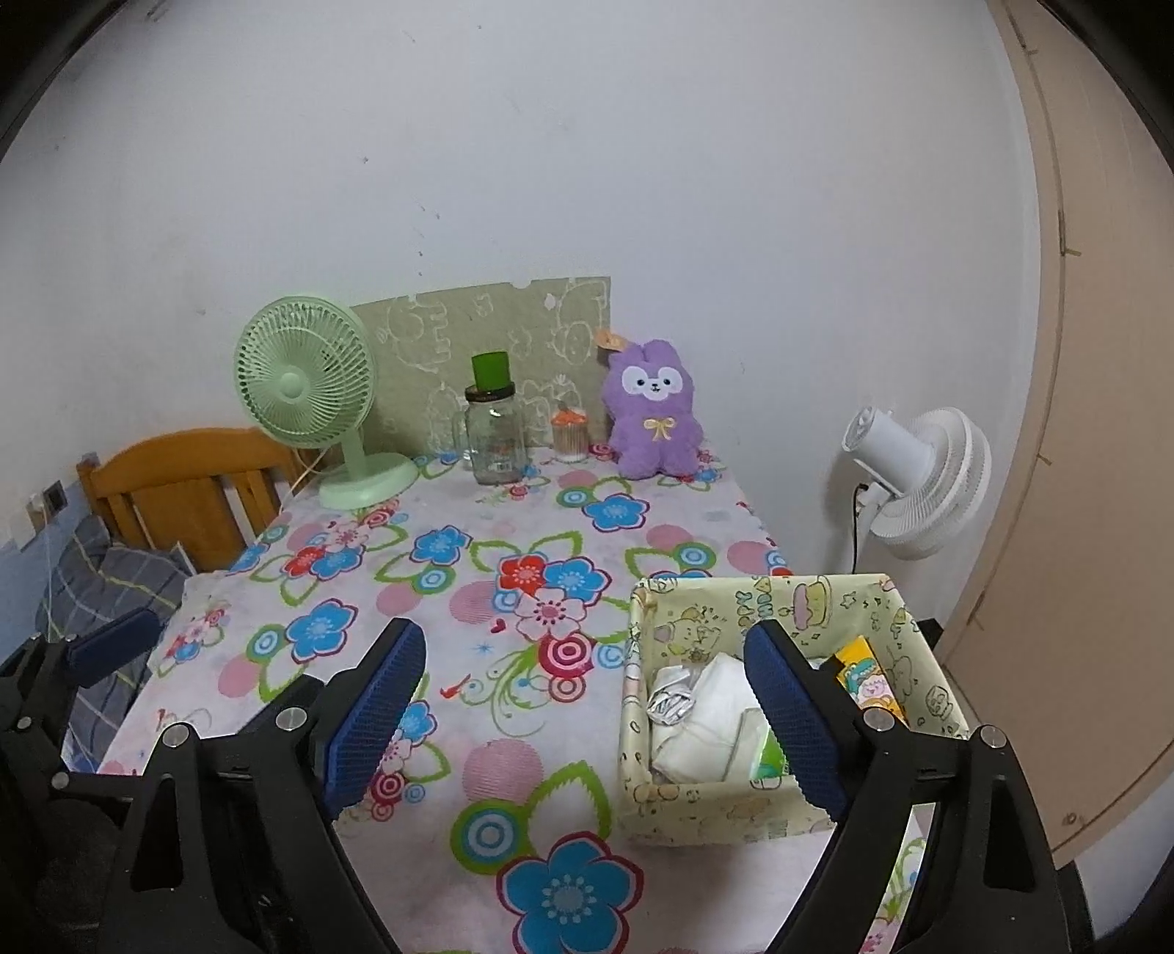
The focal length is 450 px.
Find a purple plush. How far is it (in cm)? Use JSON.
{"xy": [646, 385], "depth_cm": 63.4}
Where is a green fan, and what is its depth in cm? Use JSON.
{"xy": [303, 376], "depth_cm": 46.7}
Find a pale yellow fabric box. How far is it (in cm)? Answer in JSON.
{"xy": [687, 617], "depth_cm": 29.2}
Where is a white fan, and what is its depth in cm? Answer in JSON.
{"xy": [931, 472], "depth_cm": 58.2}
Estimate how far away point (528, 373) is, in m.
0.715
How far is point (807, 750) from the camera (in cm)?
7.3
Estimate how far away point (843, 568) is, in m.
0.936
